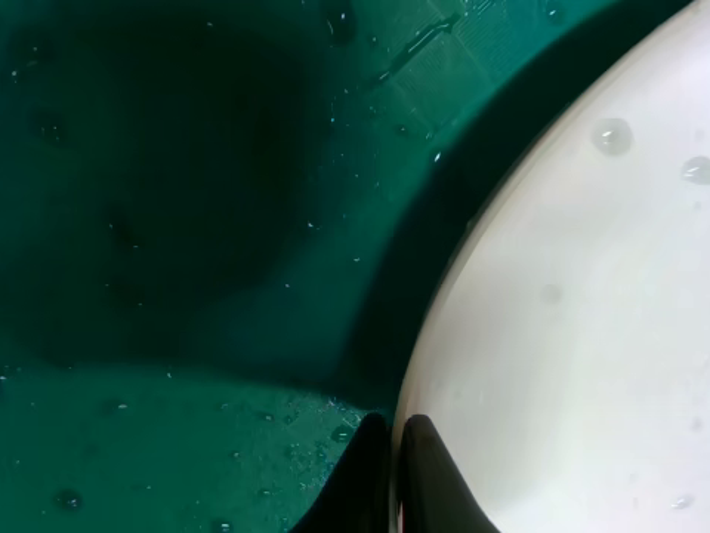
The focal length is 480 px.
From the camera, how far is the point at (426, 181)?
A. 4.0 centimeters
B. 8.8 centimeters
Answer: B. 8.8 centimeters
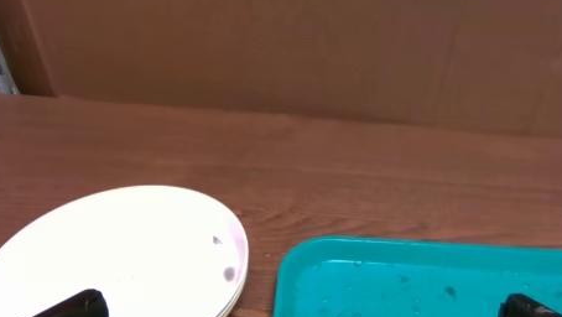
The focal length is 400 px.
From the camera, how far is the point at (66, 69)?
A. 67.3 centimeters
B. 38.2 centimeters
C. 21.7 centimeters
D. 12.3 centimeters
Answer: A. 67.3 centimeters
